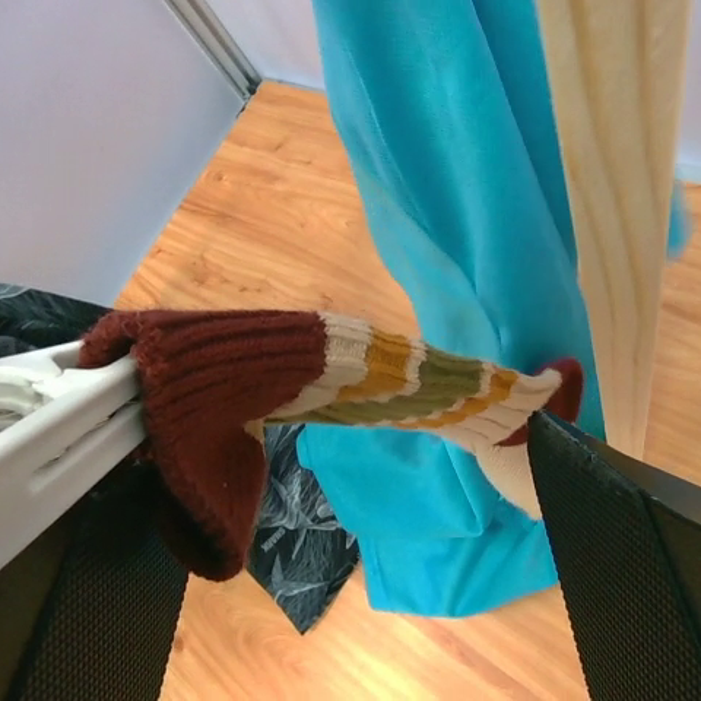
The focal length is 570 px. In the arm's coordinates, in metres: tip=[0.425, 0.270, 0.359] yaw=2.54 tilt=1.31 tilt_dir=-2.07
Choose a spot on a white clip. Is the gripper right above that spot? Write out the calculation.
White clip: pixel (18, 438)
Where the gripper would land: (527, 537)
Offset right in the picture ≈ -0.003 m
Offset up in the picture ≈ -0.028 m (measured in the arm's xy plane; from this camera angle, the point appears above the landing spot)
Picture right, in the arm's axes = (cos(yaw), sin(yaw)) = (cos(2.54), sin(2.54)) = (-0.824, 0.566)
Picture up, in the arm's axes = (-sin(yaw), cos(yaw)) = (-0.566, -0.824)
Move = offset right × picture right + offset up × picture up = -0.003 × (-0.824, 0.566) + (-0.028) × (-0.566, -0.824) = (0.018, 0.021) m
New position = tip + move = (0.425, 0.270) + (0.018, 0.021) = (0.443, 0.291) m
Length of the move = √(0.018² + 0.021²) = 0.028 m
Lined up (within 0.02 m)? 0.028 ≥ 0.02, so no
